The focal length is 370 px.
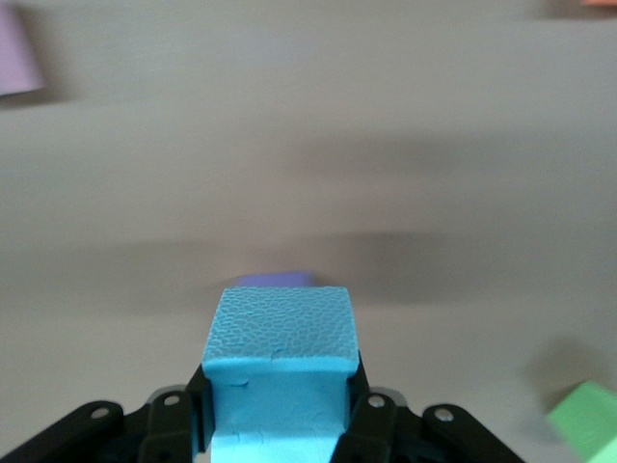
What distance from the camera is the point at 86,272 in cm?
34.3

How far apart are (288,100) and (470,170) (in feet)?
0.541

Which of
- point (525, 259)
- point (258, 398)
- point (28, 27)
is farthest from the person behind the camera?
point (525, 259)

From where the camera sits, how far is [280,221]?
0.331 metres

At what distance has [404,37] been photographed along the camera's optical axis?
0.280m

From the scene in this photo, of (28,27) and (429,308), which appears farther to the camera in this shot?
(429,308)

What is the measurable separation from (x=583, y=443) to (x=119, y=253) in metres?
0.505

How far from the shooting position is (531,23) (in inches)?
11.01

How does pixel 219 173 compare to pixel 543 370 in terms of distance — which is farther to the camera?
pixel 543 370

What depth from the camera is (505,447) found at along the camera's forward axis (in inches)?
3.70

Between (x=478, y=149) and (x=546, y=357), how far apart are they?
248 millimetres

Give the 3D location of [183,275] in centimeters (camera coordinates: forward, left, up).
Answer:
(34.7, 11.9, -3.9)

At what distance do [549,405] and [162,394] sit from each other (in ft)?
1.534

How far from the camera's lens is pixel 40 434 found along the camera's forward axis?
97 mm

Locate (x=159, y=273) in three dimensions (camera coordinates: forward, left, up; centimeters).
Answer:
(34.6, 14.1, -3.8)

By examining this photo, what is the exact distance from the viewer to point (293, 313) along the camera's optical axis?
0.162m

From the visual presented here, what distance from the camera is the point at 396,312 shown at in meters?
0.370

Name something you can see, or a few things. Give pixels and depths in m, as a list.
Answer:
- blue block [281, 357]: 0.134 m
